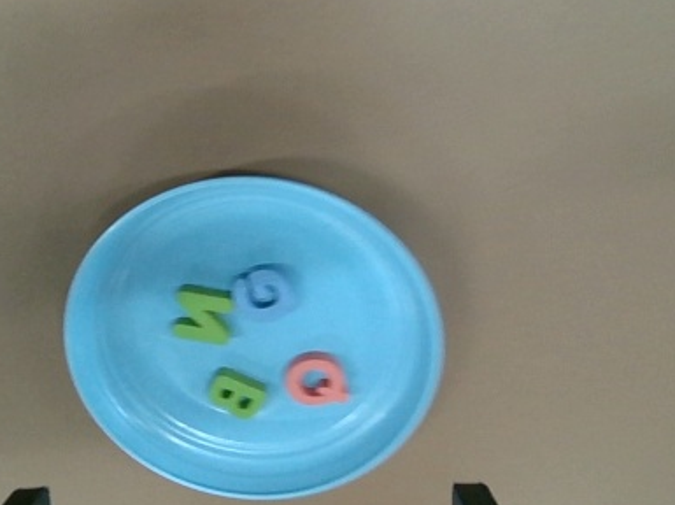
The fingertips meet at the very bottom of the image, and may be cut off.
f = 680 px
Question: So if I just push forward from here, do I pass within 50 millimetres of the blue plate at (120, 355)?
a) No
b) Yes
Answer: a

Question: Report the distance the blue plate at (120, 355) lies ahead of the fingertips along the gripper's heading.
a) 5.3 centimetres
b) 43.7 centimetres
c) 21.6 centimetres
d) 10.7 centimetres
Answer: c

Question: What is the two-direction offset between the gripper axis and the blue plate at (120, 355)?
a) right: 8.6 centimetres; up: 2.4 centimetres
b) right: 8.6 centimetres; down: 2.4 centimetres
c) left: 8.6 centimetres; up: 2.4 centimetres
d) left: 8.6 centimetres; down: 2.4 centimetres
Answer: d

